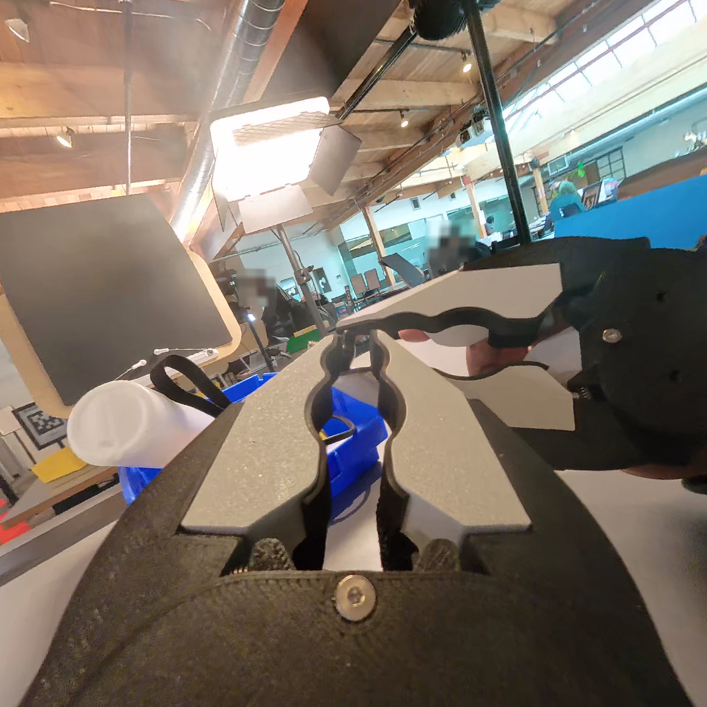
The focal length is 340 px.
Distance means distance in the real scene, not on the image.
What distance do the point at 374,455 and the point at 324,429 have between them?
8.7cm

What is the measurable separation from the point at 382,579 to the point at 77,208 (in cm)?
89.3

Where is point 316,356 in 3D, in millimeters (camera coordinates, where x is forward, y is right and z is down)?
(115, -13, 2)

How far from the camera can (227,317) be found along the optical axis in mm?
678

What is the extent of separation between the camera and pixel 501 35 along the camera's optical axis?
13.252 feet

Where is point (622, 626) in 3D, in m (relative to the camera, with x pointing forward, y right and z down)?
(0.048, 0.041, 0.041)

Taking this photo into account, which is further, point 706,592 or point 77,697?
point 706,592

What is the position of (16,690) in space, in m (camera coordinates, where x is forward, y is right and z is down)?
(0.226, -0.241, 0.242)

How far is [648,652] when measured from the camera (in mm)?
45

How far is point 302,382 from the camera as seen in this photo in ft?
0.336

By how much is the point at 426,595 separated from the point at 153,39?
13.364 feet

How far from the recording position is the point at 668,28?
4.345m

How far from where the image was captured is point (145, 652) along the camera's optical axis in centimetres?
4.3

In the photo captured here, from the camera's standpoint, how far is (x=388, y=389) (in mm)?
101

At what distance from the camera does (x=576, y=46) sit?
14.703 ft

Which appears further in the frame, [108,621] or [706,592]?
[706,592]

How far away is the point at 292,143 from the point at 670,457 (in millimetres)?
741

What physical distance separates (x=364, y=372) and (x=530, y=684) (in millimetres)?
113

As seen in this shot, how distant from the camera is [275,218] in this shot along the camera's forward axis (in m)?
0.833

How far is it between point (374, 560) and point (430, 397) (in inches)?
7.21
